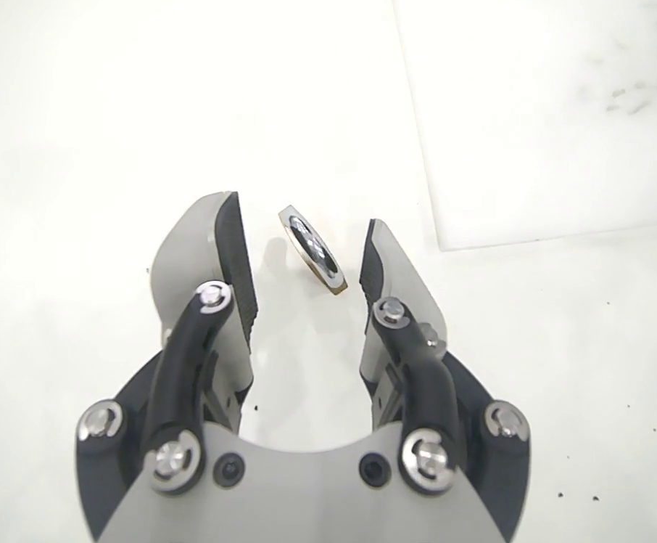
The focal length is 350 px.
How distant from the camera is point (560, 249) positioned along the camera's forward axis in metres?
0.183

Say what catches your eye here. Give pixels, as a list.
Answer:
- small brass padlock [314, 251]

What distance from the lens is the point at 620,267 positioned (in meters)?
0.184

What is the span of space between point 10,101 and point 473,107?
0.264 metres

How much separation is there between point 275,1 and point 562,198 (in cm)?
19.0

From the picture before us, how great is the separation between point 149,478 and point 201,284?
4.3 cm

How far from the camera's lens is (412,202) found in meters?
0.181

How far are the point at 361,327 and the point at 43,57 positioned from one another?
0.783 ft

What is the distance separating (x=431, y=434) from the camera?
0.066 m

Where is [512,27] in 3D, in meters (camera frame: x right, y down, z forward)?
(0.103, -0.134, 0.177)

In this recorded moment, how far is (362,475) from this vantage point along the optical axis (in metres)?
0.063

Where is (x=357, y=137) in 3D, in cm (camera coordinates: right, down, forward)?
(1.6, -7.1, 17.8)

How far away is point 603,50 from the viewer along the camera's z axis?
0.179 metres

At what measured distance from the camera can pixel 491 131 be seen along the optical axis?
0.589 ft

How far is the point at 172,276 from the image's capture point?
89 mm
